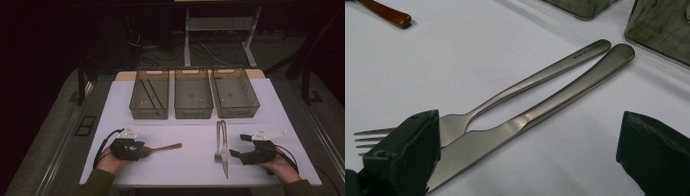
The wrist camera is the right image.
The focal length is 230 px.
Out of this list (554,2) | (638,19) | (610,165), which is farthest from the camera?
(554,2)

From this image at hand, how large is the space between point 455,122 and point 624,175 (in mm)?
106

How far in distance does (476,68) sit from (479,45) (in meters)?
0.030

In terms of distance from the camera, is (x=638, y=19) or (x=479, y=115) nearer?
(x=479, y=115)

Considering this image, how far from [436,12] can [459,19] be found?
0.033m

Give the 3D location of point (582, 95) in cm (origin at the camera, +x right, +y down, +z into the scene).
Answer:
(4.5, -0.1, 16.2)

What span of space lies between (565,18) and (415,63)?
14.3cm

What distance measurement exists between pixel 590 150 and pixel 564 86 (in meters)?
0.051

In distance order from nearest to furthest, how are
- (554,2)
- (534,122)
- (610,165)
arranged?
(610,165) → (534,122) → (554,2)

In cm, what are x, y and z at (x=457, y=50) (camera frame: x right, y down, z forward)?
(-5.3, -4.2, 20.2)

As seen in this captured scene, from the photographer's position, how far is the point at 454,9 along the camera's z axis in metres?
0.247

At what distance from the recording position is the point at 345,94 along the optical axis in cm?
17.6

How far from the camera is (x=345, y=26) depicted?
0.791ft

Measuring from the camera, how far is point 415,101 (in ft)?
0.550

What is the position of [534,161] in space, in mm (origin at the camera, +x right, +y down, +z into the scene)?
(10, 37, 133)

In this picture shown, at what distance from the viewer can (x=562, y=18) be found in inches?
8.72

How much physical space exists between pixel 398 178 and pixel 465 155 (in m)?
0.079

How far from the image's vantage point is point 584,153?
0.135 meters

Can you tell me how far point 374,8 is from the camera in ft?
0.809

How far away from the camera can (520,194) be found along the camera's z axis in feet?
0.399

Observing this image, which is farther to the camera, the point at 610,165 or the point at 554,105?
the point at 554,105

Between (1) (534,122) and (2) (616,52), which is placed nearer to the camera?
(1) (534,122)

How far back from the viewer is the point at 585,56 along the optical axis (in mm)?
184
